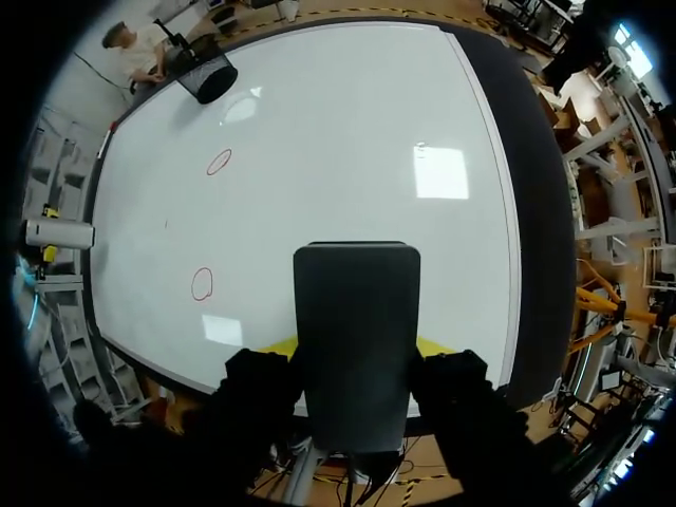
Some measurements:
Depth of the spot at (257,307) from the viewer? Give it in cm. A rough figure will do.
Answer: 22 centimetres
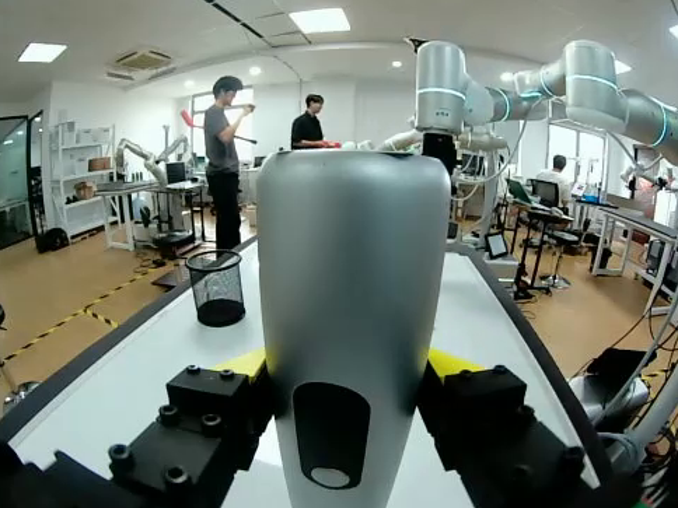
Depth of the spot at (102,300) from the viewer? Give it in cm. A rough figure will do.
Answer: 185 centimetres
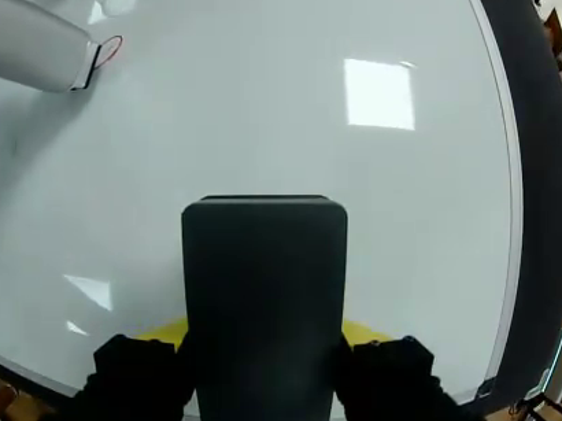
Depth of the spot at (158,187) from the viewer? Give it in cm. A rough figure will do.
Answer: 18 centimetres
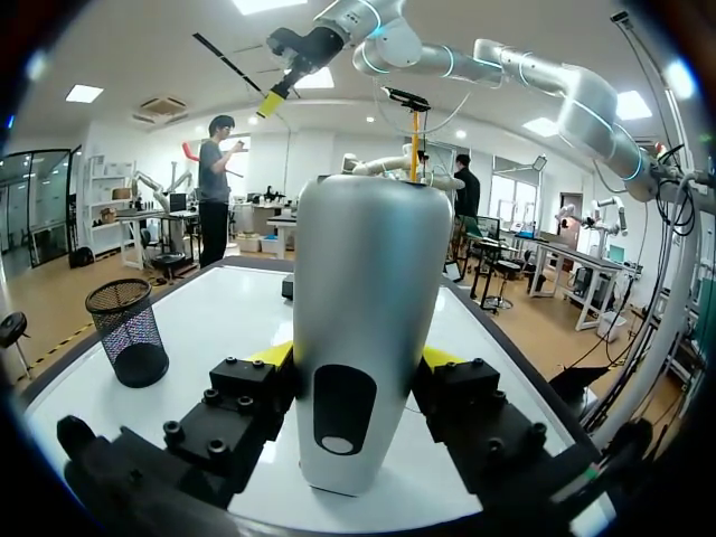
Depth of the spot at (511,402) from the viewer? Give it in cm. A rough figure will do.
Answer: 19 centimetres
